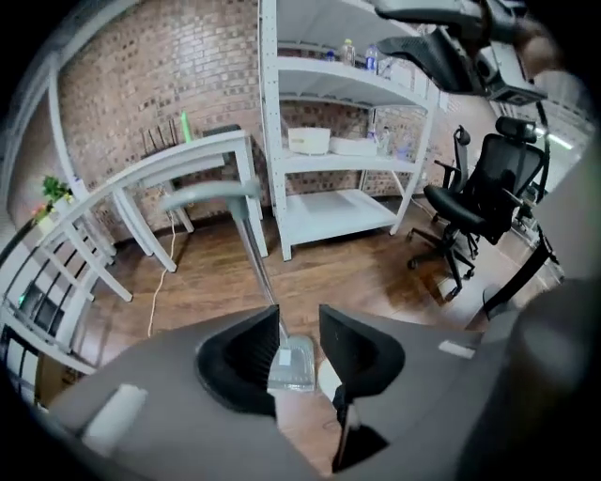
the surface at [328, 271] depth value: 34.4 inches.
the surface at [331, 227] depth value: 36.2 inches.
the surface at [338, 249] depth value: 40.4 inches.
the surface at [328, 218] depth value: 39.6 inches.
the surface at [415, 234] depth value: 45.7 inches.
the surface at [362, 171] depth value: 53.5 inches.
